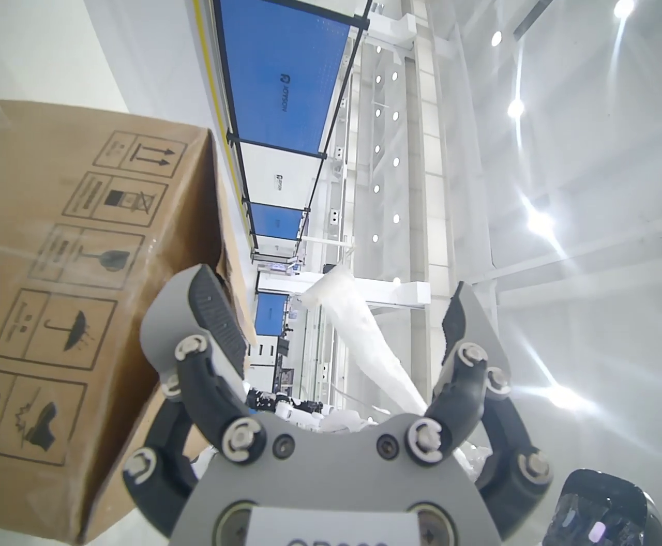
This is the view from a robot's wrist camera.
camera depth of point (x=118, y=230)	12.7 centimetres
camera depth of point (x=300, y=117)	245.6 centimetres
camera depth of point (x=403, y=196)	916.0 centimetres
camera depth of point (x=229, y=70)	205.1 centimetres
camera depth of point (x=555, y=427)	367.9 centimetres
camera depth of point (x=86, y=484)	8.5 centimetres
